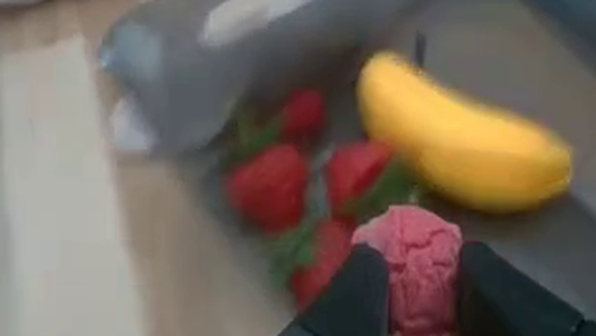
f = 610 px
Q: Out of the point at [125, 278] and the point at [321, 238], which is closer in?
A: point at [321, 238]
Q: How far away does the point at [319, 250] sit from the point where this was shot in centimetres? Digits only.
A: 20.9
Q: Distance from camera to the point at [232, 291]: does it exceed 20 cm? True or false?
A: true
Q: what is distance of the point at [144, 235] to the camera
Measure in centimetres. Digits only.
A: 25.6
